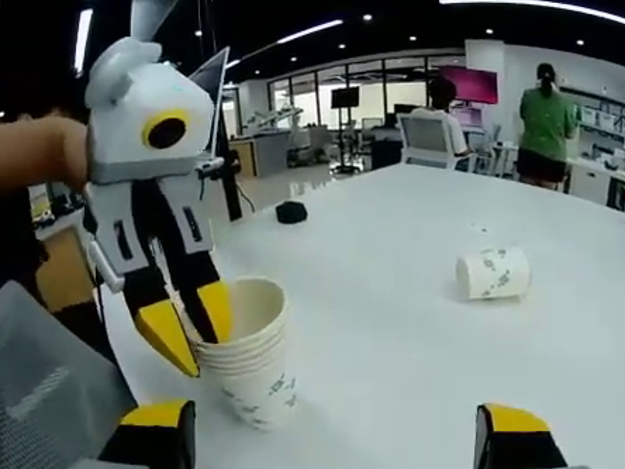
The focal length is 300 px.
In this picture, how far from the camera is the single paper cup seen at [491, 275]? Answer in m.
Around 0.293 m.
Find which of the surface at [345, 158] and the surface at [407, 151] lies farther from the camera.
That's the surface at [345, 158].
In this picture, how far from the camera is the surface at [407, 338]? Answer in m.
Somewhere near 0.282 m.
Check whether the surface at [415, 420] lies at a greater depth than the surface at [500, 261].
no
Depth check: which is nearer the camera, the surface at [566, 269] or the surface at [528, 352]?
The surface at [528, 352] is nearer.
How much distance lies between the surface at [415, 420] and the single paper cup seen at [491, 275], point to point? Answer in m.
Best guess: 0.192 m.
